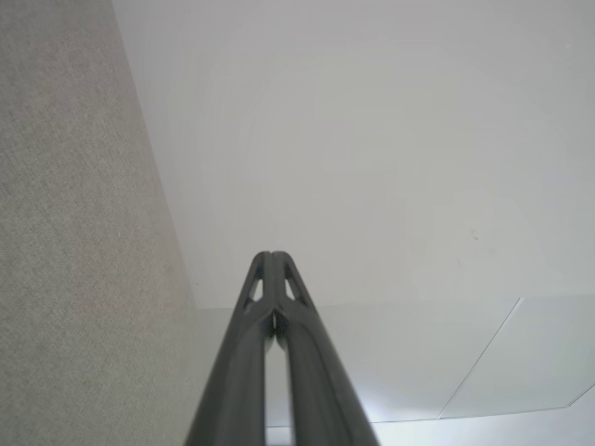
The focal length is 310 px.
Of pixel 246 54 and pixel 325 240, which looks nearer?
pixel 246 54

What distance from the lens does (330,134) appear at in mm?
558

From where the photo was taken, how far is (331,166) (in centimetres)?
59.9

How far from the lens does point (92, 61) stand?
0.770 ft

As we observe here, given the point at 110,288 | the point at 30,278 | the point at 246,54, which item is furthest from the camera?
the point at 246,54

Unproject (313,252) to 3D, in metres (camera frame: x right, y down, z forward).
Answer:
(0.039, 0.070, 0.750)

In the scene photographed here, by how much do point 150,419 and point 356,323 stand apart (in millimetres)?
696

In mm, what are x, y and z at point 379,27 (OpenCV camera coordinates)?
(122, -294, 451)

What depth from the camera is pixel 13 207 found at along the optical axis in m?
0.152

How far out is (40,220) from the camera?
171mm

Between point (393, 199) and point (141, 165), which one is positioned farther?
point (393, 199)

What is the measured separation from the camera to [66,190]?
0.195m

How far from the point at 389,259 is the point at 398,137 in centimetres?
32.3

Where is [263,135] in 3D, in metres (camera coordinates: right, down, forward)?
(-0.064, -0.163, 0.555)

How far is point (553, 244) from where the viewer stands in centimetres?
74.6

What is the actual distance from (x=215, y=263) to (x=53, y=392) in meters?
0.584

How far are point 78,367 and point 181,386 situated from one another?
0.273 m

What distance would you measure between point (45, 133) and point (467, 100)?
57.9cm

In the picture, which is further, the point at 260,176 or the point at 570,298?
the point at 570,298

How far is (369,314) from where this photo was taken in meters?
0.907

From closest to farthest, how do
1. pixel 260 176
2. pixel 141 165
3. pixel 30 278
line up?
pixel 30 278 → pixel 141 165 → pixel 260 176

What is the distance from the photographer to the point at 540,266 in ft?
2.610

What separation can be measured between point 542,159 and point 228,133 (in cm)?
59.5
